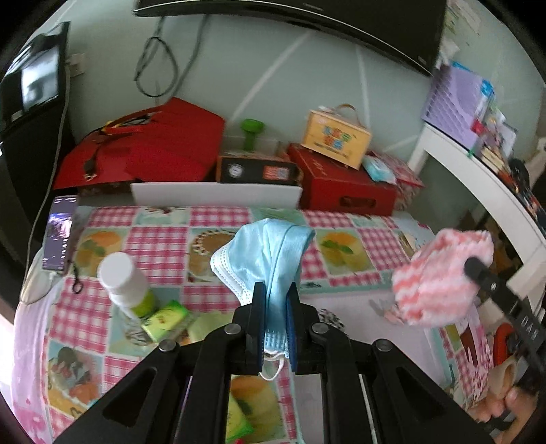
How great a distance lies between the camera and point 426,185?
3.010 feet

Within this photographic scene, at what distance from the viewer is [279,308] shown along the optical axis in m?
0.105

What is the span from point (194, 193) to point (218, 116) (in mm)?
308

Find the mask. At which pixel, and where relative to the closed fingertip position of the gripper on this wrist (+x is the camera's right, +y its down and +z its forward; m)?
(269,246), offset (-0.001, -0.028, -0.014)

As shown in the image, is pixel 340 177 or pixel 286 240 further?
pixel 340 177

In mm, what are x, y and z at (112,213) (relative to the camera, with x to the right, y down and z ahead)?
(-346, -46, 355)

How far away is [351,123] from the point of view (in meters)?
0.535

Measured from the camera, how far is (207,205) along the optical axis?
1.521 ft

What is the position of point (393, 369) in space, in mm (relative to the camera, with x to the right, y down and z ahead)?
(41, 45, 51)

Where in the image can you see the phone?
(60, 232)

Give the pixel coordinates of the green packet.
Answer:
[238, 423]

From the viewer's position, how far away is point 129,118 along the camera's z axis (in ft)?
1.398

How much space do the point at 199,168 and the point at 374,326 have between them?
45.7cm

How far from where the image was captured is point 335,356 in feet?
0.199

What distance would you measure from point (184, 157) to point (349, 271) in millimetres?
406

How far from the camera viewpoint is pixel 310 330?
0.078 meters

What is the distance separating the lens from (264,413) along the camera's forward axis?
19.2 centimetres

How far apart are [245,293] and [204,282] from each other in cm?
21.5

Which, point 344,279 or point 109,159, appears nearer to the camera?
point 344,279
